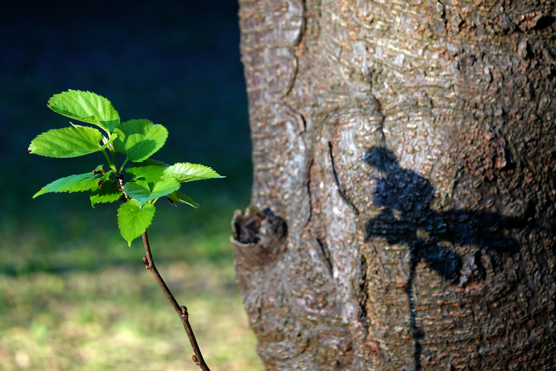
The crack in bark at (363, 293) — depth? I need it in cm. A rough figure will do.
The crack in bark at (363, 293) has a depth from the camera of 64 cm.

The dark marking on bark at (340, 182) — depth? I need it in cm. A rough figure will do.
The dark marking on bark at (340, 182) has a depth from the camera of 64 cm.

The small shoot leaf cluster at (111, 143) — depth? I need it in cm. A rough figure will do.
The small shoot leaf cluster at (111, 143) has a depth from the camera of 48 cm.

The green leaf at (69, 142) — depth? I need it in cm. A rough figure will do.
The green leaf at (69, 142) has a depth from the camera of 48 cm.

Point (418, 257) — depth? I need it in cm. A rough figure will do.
Point (418, 257) has a depth from the camera of 61 cm.

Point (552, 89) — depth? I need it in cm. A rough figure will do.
Point (552, 89) has a depth from the camera of 60 cm.

